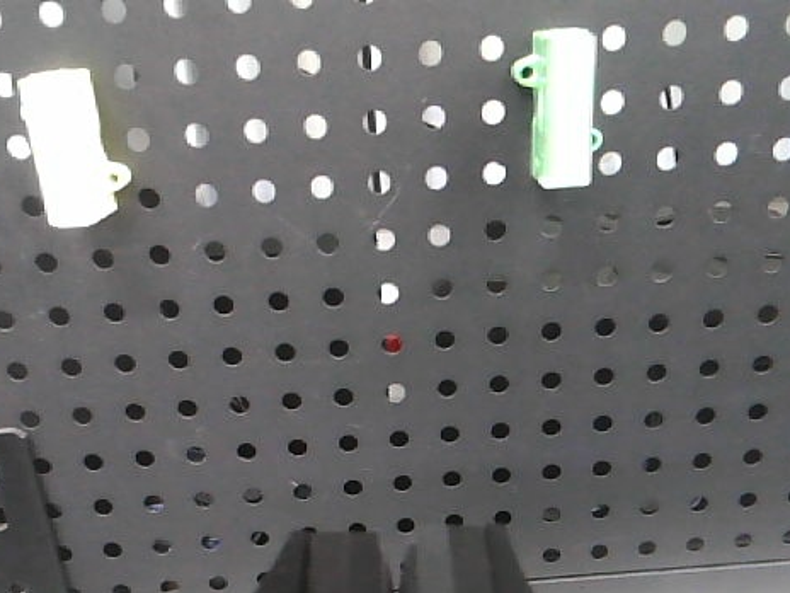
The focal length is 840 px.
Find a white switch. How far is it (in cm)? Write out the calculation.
Location: (67, 145)
Edge pixels: (31, 157), (103, 139)
Apparent size = √((103 − 31)² + (157 − 139)²) = 74 px
Actual size ≈ 1.8 cm
Distance = focal length × actual size / apparent size = 840 × 1.8 / 74 = 20.4 cm
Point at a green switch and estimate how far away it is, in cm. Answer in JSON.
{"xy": [562, 106], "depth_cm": 21.3}
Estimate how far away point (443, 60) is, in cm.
22.6
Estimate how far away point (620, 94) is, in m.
0.232
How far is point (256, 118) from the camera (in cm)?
22.8
